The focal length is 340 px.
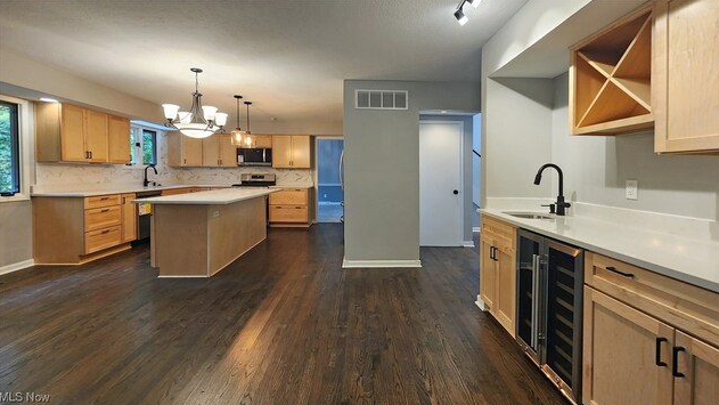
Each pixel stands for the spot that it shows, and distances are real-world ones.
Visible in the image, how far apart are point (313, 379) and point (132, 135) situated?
21.9ft

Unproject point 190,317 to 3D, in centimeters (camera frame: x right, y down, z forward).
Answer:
(-138, 94, 277)

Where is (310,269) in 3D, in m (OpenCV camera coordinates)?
(-0.61, 0.84, 4.24)

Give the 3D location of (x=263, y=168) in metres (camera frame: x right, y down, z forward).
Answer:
(-2.29, -0.82, 8.11)

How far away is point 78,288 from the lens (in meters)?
3.49

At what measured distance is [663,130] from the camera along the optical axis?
1.47m

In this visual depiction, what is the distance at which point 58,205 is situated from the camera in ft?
14.5

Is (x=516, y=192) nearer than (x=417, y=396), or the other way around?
(x=417, y=396)

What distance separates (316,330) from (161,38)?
9.33ft

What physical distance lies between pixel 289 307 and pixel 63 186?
4191 millimetres

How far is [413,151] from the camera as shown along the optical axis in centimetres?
433

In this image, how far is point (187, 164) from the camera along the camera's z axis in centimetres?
762

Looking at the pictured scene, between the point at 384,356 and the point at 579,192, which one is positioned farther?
the point at 579,192

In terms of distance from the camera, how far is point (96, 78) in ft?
14.3

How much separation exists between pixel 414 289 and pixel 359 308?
30.3 inches

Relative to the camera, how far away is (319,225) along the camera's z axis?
8.21 m

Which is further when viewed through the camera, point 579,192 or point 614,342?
point 579,192

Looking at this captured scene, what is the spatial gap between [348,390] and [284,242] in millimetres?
4410

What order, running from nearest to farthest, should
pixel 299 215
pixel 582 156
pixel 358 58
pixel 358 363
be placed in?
1. pixel 358 363
2. pixel 582 156
3. pixel 358 58
4. pixel 299 215

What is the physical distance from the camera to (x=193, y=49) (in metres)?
3.27

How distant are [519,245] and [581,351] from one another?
757 millimetres

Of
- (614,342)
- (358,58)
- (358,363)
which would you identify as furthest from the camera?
(358,58)

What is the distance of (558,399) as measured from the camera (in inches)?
68.4
